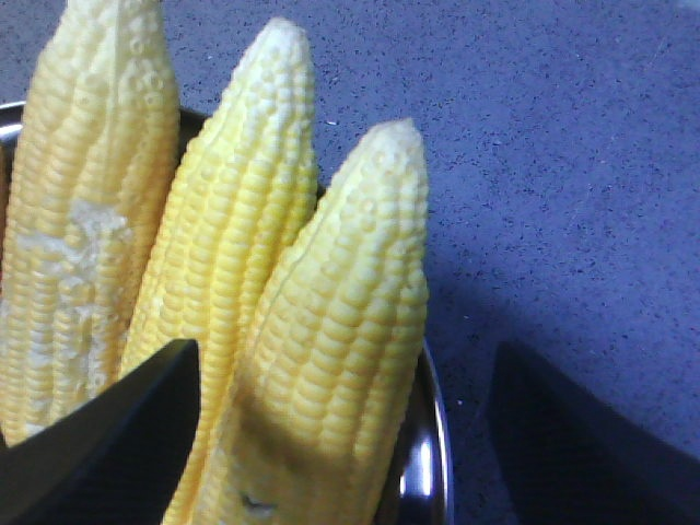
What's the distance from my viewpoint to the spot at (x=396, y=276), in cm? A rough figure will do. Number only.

12

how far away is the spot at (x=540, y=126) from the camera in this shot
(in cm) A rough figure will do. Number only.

34

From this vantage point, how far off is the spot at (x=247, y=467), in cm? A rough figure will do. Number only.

13

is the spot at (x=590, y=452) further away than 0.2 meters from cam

Nope.

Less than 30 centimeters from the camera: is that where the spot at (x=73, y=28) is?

Yep.

